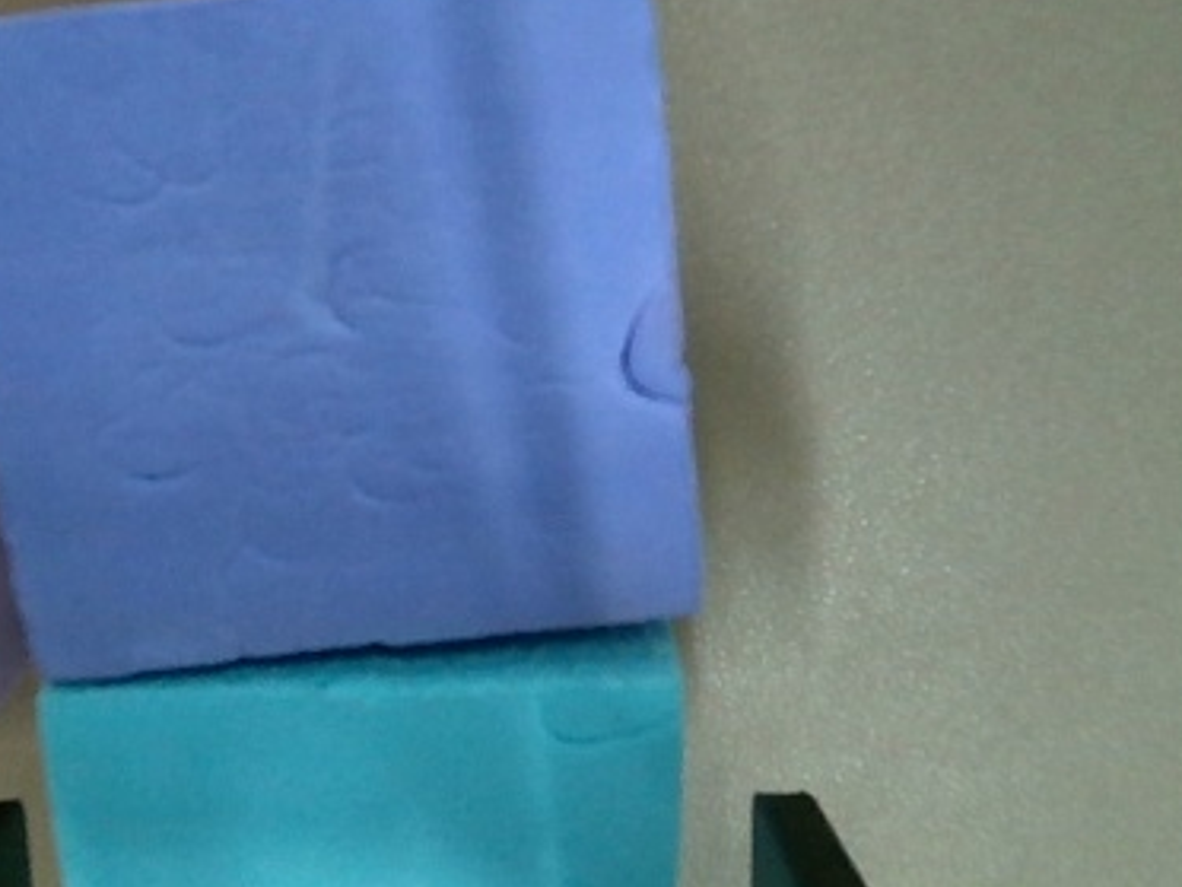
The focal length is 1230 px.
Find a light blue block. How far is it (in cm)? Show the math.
Position in the image: (373, 882)
Edges: (65, 875), (672, 875)
Size in the image = 672 - 65 = 607 px
Actual size ~ 5.4 cm
Depth = focal length * actual size / size in the image = 1230 * 5.4 / 607 = 10.9 cm
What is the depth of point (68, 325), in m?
0.100
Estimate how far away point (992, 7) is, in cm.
15.0
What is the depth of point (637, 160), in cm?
9.8
